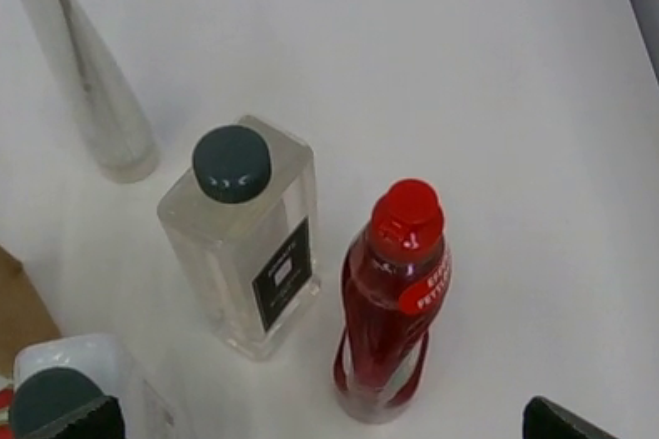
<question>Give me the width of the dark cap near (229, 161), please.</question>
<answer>That'd be about 35 mm.</answer>
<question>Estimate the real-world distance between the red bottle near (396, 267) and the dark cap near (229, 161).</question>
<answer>I'd say 90 mm.</answer>
